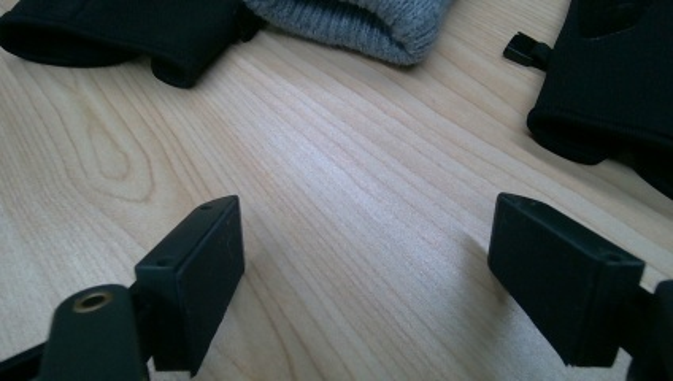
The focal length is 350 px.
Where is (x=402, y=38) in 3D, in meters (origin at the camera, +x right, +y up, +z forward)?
(0.026, 0.058, 0.132)

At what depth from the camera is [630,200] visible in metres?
0.115

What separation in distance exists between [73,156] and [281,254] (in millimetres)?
87

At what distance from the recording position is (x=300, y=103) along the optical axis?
13.6cm

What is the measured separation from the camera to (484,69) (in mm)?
146

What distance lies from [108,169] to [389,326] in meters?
0.108

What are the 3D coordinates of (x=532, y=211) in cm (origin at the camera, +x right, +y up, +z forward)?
(4.3, -0.5, 7.6)

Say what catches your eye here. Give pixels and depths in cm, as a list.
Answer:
- black cuff (119,26): 13.5 cm
- mitten cuff (357,21): 14.1 cm

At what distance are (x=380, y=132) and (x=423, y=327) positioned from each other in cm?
6.9

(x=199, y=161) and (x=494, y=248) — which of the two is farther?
(x=199, y=161)

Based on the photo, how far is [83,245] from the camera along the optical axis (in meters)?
0.107

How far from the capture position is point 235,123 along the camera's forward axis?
13.2 centimetres

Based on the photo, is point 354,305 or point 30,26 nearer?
point 354,305

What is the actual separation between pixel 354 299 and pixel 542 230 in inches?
2.04

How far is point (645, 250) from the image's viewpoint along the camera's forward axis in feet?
0.348

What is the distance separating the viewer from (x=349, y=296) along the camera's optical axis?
99 mm

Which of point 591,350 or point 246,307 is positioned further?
point 246,307

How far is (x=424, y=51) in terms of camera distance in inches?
5.36
